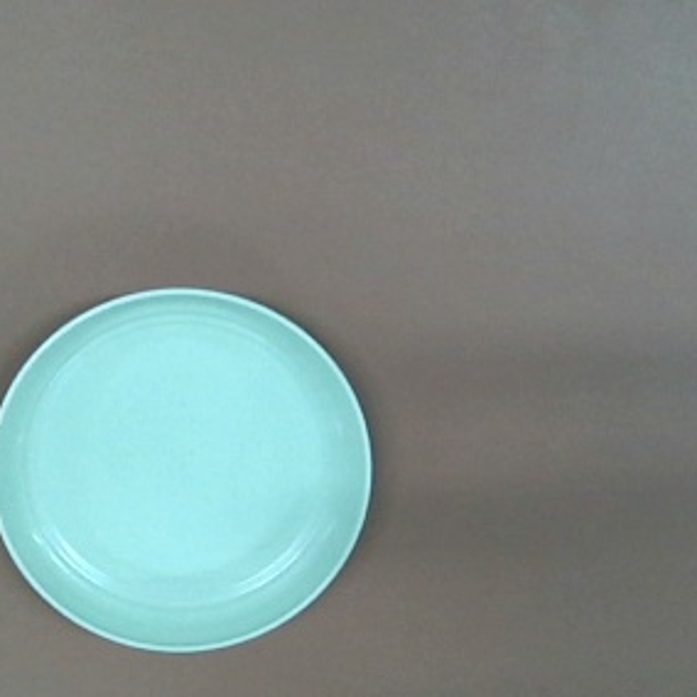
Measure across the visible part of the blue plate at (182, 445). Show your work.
Real size ≈ 19.6 cm
Opposite edges: (180, 290), (180, 651)
Size in pixels = 651 - 290 = 361 px
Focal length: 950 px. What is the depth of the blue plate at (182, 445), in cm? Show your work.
Distance from the camera = focal length × real size / size in pixels = 950 × 19.6 / 361 = 51.6 cm
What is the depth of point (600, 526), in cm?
53.6
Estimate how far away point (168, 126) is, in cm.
47.4
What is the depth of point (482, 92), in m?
0.477
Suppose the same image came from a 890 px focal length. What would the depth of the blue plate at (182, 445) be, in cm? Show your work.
Distance from the camera = focal length × real size / size in pixels = 890 × 19.6 / 361 = 48.3 cm
